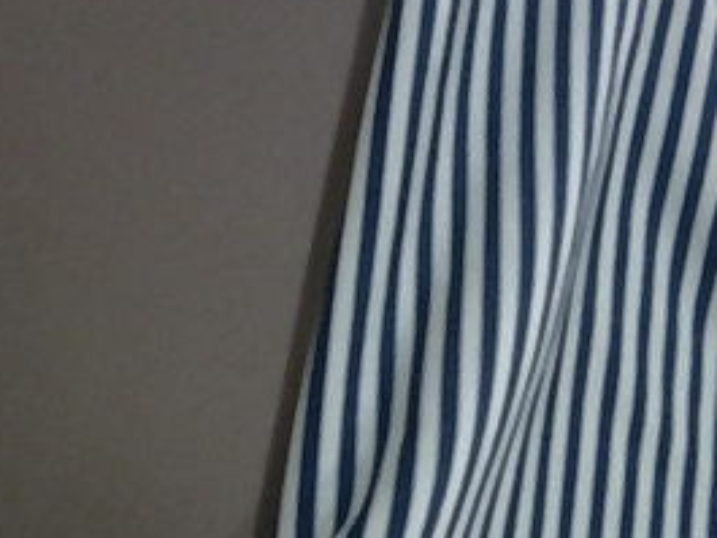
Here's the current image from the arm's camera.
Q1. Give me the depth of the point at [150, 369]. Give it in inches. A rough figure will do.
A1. 8 in

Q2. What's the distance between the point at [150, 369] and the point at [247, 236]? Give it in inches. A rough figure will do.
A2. 1 in

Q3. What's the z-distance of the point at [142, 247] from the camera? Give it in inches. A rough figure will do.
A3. 8 in

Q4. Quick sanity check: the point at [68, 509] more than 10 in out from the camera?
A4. no

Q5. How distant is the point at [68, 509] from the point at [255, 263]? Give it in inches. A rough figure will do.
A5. 2 in

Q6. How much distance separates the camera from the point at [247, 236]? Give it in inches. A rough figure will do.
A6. 8 in

